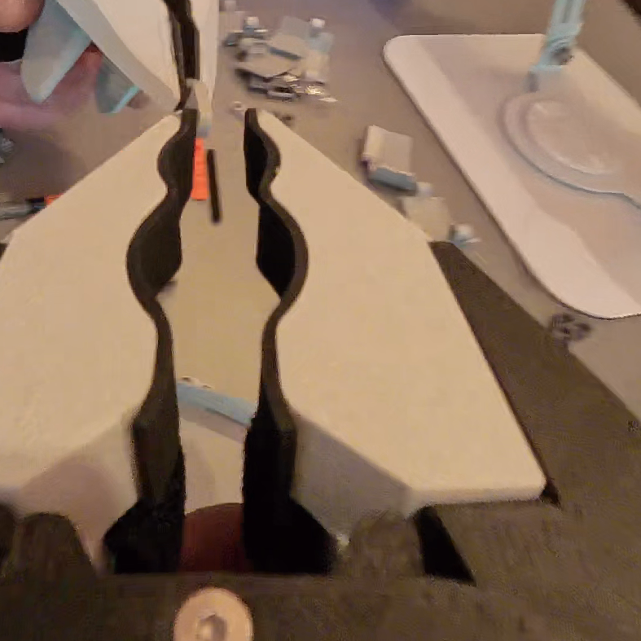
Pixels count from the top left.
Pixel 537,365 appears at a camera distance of 8.4 cm.
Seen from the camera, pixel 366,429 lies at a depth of 7.4 cm.
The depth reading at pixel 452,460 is 7.3 cm.
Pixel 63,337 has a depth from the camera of 7.7 cm.
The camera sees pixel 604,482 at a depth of 7.4 cm.
